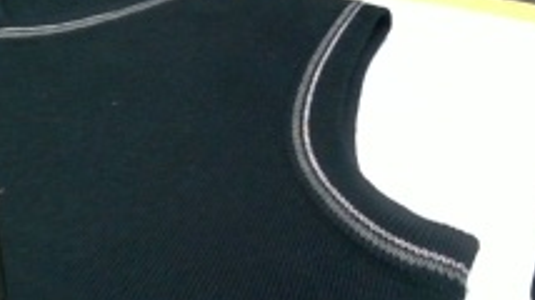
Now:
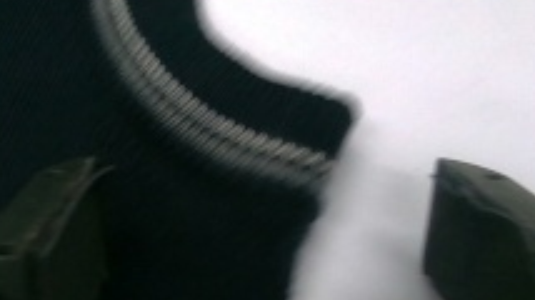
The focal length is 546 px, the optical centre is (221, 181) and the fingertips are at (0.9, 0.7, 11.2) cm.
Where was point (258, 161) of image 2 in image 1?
[426, 262]
